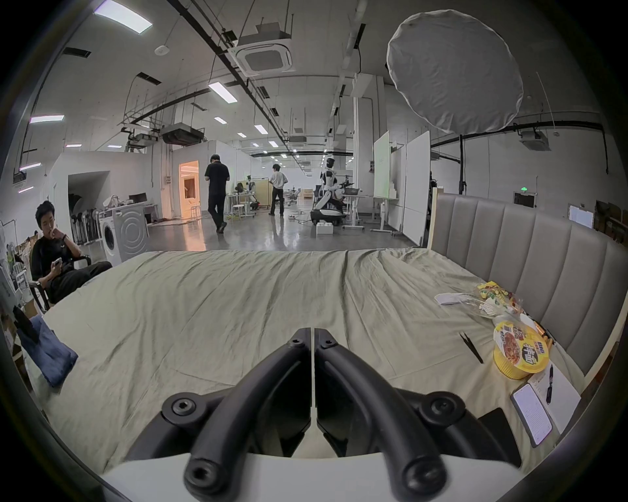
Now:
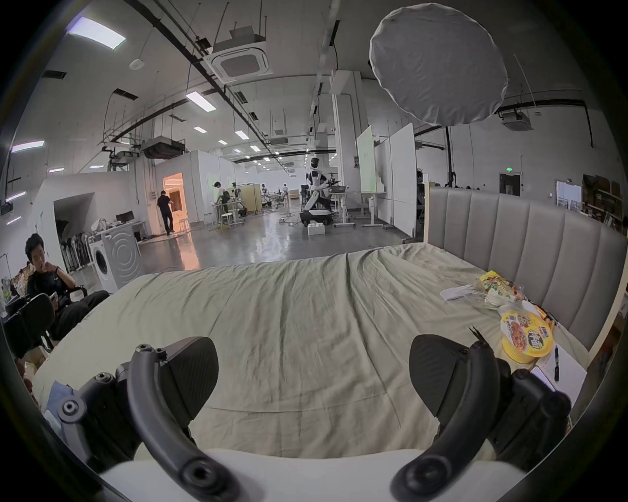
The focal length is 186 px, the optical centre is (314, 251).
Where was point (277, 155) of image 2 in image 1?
[294, 153]
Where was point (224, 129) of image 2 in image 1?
[244, 122]
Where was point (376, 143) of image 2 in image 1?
[392, 149]
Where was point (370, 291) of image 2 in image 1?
[363, 286]
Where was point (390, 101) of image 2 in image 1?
[407, 106]
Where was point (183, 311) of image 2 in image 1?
[179, 285]
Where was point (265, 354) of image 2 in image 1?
[246, 331]
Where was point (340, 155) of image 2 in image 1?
[357, 159]
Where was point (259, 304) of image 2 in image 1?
[252, 287]
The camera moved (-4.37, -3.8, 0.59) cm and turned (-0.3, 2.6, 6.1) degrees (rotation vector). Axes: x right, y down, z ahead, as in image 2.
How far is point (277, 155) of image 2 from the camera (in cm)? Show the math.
Same point in image 1: (294, 153)
Lens distortion: too large to triangulate
Estimated depth ≈ 671.9 cm
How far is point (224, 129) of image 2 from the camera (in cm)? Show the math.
Same point in image 1: (244, 122)
Lens distortion: too large to triangulate
Estimated depth ≈ 593.1 cm
